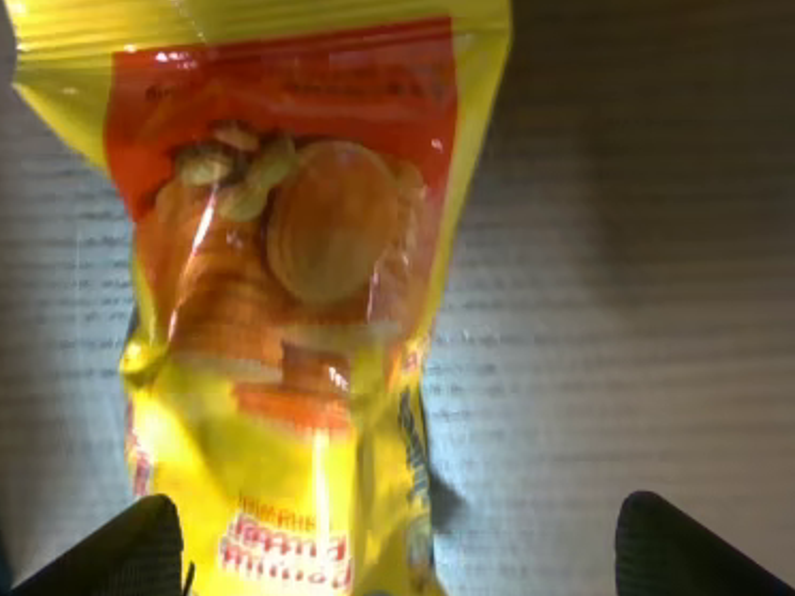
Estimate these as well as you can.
1. What distance along the pointing axis separates the jaws from the yellow packet? Use centimetres. Answer in JSON.
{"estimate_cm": 1.9}
2. Shift needed to aim at the yellow packet, excluding any forward motion? Use centimetres. Answer in JSON. Positive means right and down.
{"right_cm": -1.5, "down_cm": -5.9}
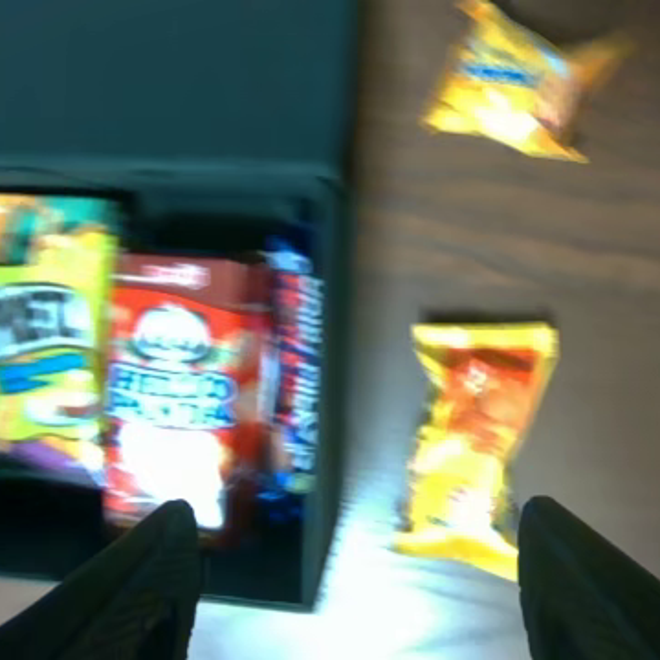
3. What distance along the pointing axis separates the jaws from the lid? Use centimetres. Answer in JSON.
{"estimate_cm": 18.9}
4. Shift needed to aim at the lid, excluding any forward motion? Use centimetres. Answer in JSON. Positive means right and down.
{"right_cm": -11.4, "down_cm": -5.8}
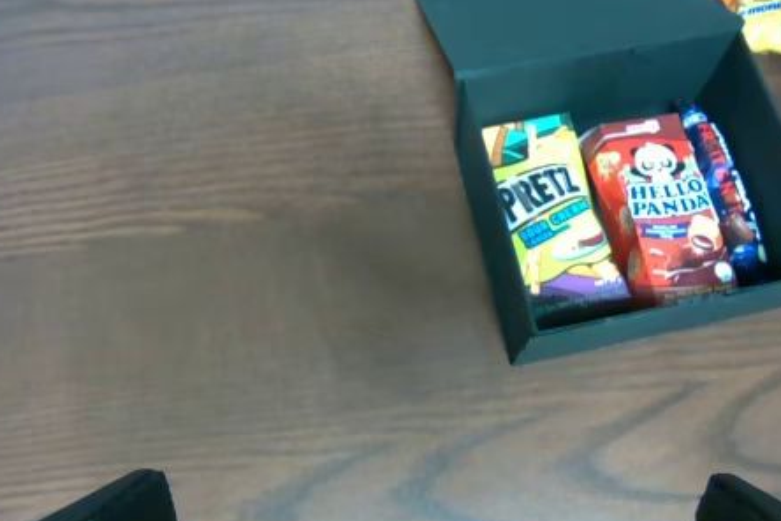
5. What distance along the pointing axis separates the jaws from the lid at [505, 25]? Use centimetres. Answer in JSON.
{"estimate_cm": 38.4}
6. Shift needed to aim at the lid, excluding any forward motion? Use centimetres. Answer in JSON. Count right and down as positive.
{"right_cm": 5.4, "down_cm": -7.0}
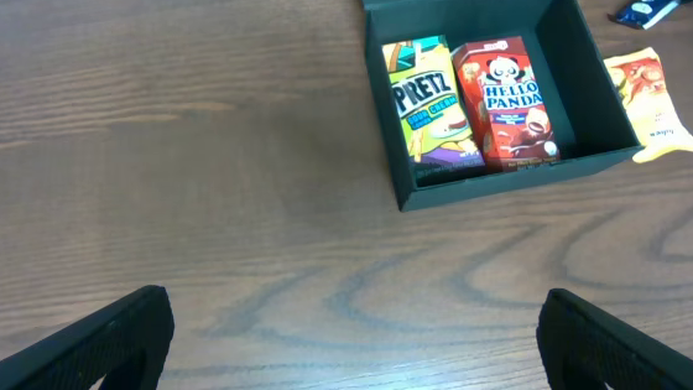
7. What distance along the pointing axis separates the jaws from the red box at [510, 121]? Use centimetres. Answer in JSON.
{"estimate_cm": 27.7}
